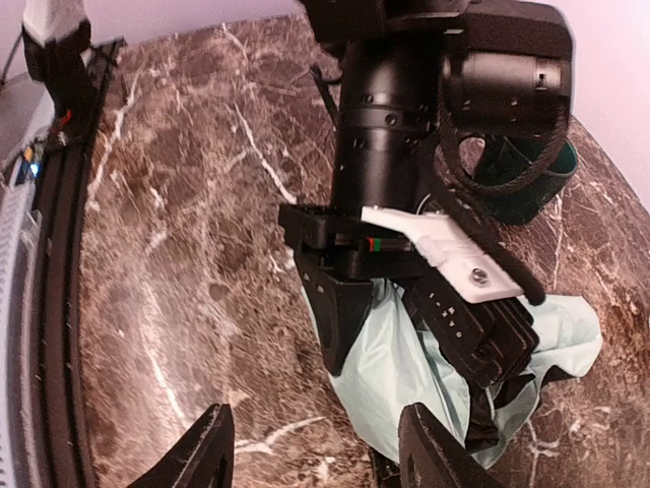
In the real scene, the point at 203,206 and the point at 587,397 are separated by 40 centimetres, point to point.
The point at 506,283 lies at roughly 12 centimetres from the camera.
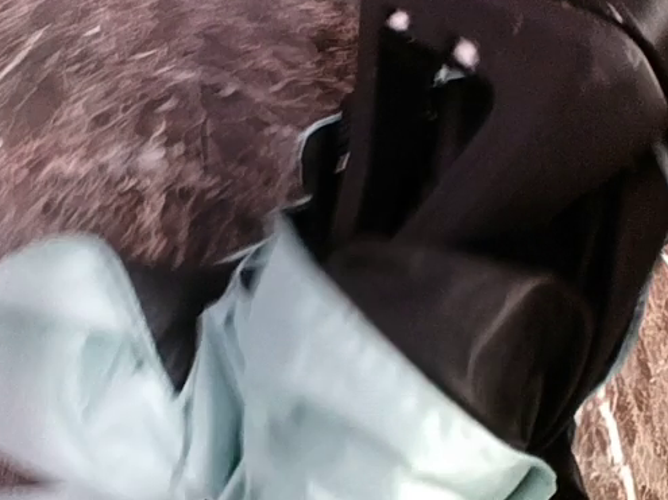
In the real scene, the point at 362,289 and the point at 72,259 are separated by 10 centimetres, point to point.
The point at 6,485 lies at roughly 10 centimetres from the camera.
